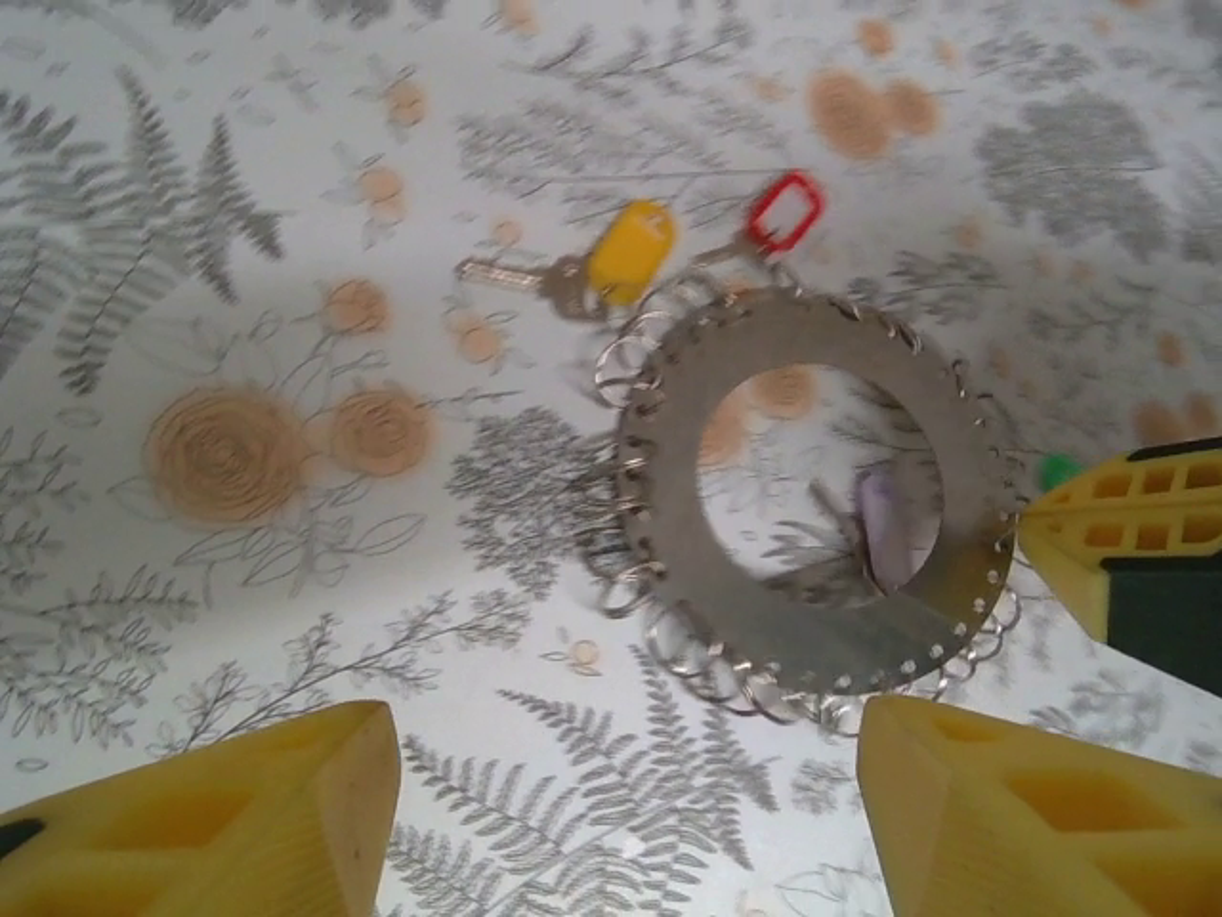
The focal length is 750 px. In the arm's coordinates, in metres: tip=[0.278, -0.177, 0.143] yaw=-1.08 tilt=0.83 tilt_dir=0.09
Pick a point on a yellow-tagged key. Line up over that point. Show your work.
Yellow-tagged key: pixel (631, 253)
Where the gripper would land: (447, 710)
Gap right in the image ≈ 0.055 m
Gap up in the image ≈ 0.154 m
Image right, in the arm's axes = (cos(yaw), sin(yaw)) = (cos(-1.08), sin(-1.08)) = (0.471, -0.882)
Image up, in the arm's axes = (-sin(yaw), cos(yaw)) = (0.882, 0.471)
Move = gap right · image right + gap up · image up = 0.055 · (0.471, -0.882) + 0.154 · (0.882, 0.471) = (0.162, 0.024) m
Target = tip + move = (0.278, -0.177) + (0.162, 0.024) = (0.440, -0.153) m
Length of the move = √(0.162² + 0.024²) = 0.164 m
Already lined up (within 0.02 m)? 0.164 ≥ 0.02, so no
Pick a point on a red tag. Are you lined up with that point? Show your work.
Red tag: pixel (795, 180)
Where the gripper would land: (447, 710)
Gap right in the image ≈ 0.130 m
Gap up in the image ≈ 0.206 m
Image right, in the arm's axes = (cos(yaw), sin(yaw)) = (cos(-1.08), sin(-1.08)) = (0.471, -0.882)
Image up, in the arm's axes = (-sin(yaw), cos(yaw)) = (0.882, 0.471)
Move = gap right · image right + gap up · image up = 0.130 · (0.471, -0.882) + 0.206 · (0.882, 0.471) = (0.243, -0.018) m
Target = tip + move = (0.278, -0.177) + (0.243, -0.018) = (0.521, -0.195) m
Length of the move = √(0.243² + (-0.018)²) = 0.244 m
Lined up (within 0.02 m)? 0.244 ≥ 0.02, so no
